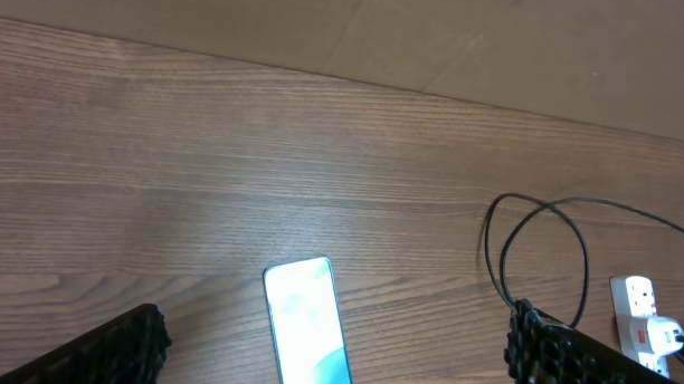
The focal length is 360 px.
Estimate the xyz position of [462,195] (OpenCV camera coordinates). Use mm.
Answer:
(167, 5, 506)

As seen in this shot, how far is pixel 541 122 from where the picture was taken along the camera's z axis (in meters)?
0.59

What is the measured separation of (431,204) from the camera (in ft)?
1.60

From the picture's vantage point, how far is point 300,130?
44.6 centimetres

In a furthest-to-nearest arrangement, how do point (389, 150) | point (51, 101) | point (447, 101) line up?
point (447, 101) → point (389, 150) → point (51, 101)

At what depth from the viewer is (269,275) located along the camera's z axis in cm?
39.1

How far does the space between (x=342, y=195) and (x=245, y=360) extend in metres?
0.21

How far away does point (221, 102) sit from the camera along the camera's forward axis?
422mm

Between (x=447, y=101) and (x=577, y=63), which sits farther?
(x=447, y=101)

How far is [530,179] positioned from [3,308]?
0.65 meters

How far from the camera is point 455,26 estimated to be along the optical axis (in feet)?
1.27

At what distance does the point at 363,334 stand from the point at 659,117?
0.61m

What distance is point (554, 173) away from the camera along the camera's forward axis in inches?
22.58

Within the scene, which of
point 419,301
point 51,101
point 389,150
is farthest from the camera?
point 389,150

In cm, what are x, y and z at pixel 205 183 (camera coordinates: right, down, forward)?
(-15.0, -0.9, 39.7)

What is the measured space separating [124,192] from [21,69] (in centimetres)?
15.9

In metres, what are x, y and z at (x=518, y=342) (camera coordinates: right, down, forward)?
(0.046, 0.039, 0.094)

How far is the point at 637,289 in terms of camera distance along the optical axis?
546 millimetres

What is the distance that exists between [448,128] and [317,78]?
0.20 meters

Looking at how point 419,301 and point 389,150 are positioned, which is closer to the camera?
point 419,301

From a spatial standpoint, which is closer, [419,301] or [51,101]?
[51,101]

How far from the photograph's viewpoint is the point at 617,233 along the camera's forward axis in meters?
0.59

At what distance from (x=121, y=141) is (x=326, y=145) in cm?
22.6
